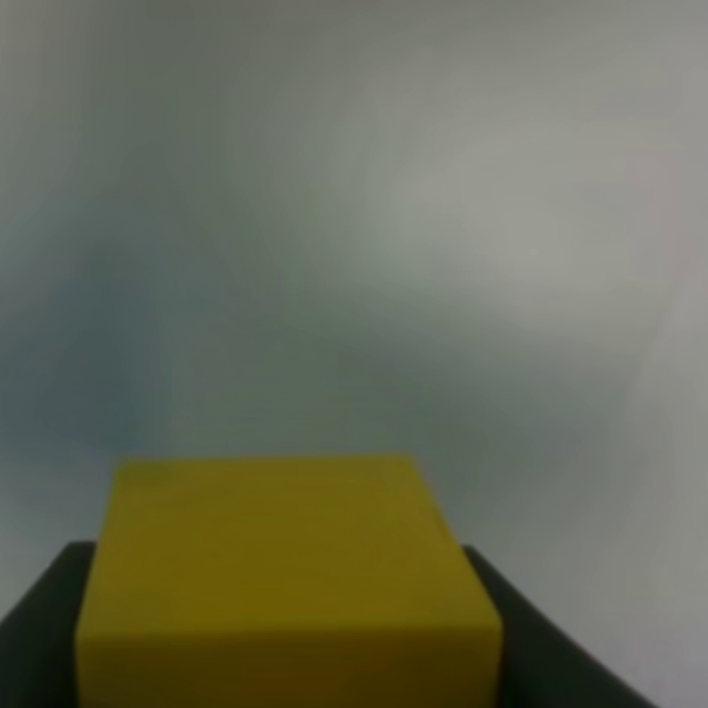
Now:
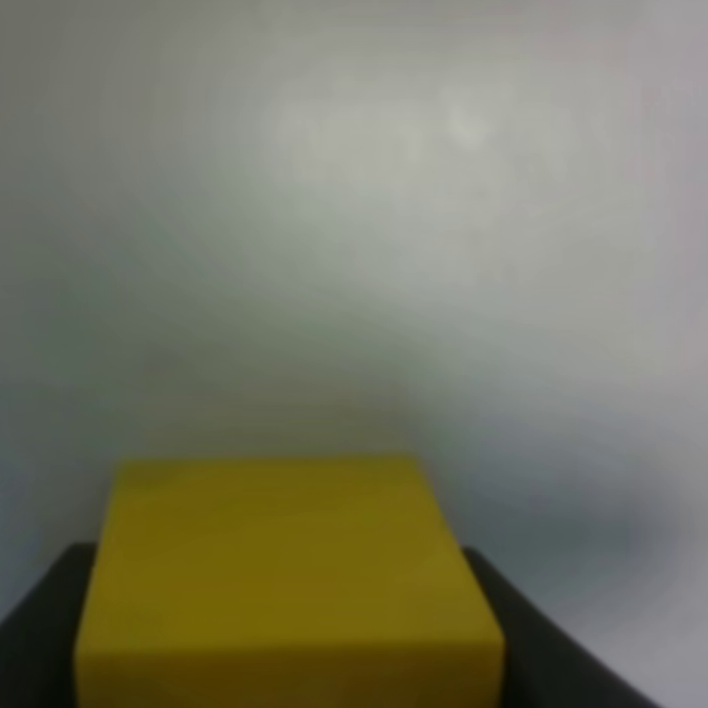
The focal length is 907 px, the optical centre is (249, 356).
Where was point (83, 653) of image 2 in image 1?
on the gripper
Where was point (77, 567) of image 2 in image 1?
on the gripper
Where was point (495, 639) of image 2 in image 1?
on the gripper
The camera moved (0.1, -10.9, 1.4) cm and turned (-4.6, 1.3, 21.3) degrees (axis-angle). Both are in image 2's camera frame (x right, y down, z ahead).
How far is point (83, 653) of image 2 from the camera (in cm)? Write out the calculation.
Same point in image 1: it moves with the camera, so can't triangulate
Estimated depth ≈ 8.7 cm
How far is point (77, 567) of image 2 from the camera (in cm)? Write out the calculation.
Same point in image 1: it moves with the camera, so can't triangulate
Estimated depth ≈ 11.0 cm
